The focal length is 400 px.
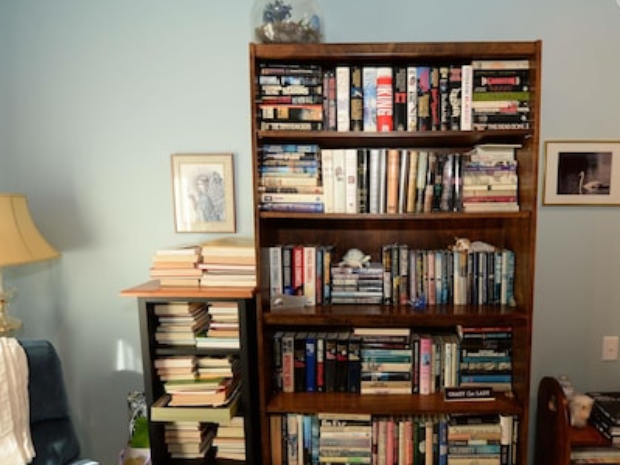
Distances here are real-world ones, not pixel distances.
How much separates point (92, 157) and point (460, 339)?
1.88 m

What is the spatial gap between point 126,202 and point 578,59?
7.14 feet

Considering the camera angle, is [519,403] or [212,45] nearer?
[519,403]

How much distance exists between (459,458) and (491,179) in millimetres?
1135

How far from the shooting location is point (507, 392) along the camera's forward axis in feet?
5.09

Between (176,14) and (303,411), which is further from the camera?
(176,14)

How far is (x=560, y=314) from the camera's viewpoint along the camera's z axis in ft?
5.71

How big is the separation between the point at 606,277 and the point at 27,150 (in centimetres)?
279

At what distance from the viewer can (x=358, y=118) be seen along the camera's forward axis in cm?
152

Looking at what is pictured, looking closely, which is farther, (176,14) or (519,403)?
(176,14)

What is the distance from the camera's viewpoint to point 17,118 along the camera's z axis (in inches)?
84.0

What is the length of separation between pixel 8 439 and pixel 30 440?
0.07m

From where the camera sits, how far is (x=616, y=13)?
1.60 m

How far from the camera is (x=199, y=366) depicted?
1.73 metres

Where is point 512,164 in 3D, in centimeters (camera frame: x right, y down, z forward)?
(80, -27, 148)

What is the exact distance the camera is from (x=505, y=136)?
1499 millimetres

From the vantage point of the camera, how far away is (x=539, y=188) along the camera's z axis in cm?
171

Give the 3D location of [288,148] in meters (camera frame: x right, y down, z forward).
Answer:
(-0.07, -0.33, 1.60)

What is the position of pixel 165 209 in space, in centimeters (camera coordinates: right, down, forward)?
(-66, -11, 204)

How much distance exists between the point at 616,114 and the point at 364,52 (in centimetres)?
119

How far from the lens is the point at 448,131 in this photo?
1.42 metres
